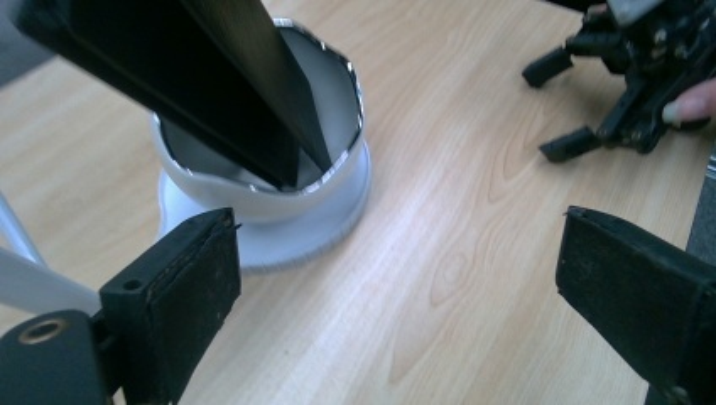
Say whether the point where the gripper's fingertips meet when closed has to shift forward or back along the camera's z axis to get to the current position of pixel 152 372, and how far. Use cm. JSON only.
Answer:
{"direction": "back", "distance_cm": 5.1}

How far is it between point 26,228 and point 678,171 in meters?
0.53

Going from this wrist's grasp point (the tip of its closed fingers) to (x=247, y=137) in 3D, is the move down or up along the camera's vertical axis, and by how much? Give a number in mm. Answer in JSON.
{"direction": "up", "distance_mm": 43}

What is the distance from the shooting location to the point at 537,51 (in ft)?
1.27

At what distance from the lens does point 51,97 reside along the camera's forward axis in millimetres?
363

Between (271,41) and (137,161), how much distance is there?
18.7 centimetres

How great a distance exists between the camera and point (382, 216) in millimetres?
285

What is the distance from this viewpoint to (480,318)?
0.797ft

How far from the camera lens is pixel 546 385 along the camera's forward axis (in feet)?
0.72

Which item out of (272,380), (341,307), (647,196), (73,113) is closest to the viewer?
(272,380)

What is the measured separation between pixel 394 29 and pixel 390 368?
13.79 inches

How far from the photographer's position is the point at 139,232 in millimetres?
281

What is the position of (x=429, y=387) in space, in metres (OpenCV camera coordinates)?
(0.043, 0.112, 0.222)

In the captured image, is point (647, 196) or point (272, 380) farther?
point (647, 196)

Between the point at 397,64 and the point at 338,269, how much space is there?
22.9 cm

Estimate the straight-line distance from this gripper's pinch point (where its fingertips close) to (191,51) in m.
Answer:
0.11

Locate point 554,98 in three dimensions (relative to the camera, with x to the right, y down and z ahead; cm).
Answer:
(18.8, -10.0, 34.9)

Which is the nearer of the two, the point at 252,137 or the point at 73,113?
the point at 252,137

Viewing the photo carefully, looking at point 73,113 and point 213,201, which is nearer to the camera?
point 213,201

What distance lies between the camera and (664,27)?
0.786ft

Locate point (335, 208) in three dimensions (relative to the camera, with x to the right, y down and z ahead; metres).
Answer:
(-0.017, 0.004, 0.275)

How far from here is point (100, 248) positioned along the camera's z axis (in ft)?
0.90

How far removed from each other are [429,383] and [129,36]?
0.750 feet

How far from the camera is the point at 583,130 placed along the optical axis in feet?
0.93

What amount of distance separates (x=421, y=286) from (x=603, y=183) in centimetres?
17.9

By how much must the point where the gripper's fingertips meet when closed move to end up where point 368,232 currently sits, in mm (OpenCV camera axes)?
(-2, 15, 165)

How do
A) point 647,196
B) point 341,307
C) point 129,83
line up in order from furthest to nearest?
point 647,196, point 341,307, point 129,83
